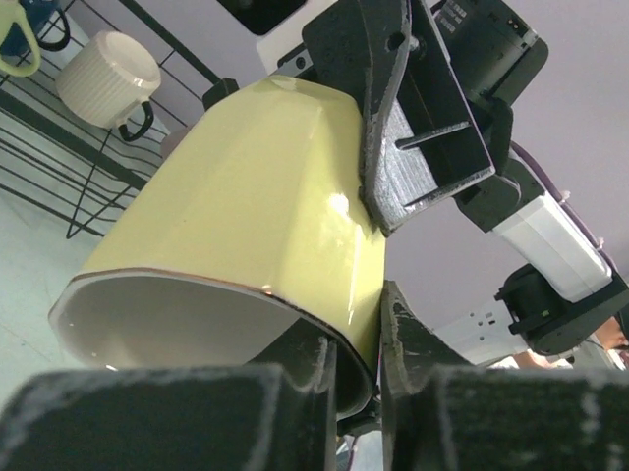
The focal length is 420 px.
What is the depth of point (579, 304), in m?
0.44
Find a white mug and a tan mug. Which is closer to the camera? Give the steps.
White mug: pixel (109, 78), depth ≈ 50.8 cm
Tan mug: pixel (239, 252), depth ≈ 8.7 cm
Comparison: 8.7 < 50.8
Closer: tan mug
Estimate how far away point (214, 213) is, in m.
0.09
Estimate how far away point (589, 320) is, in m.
0.45
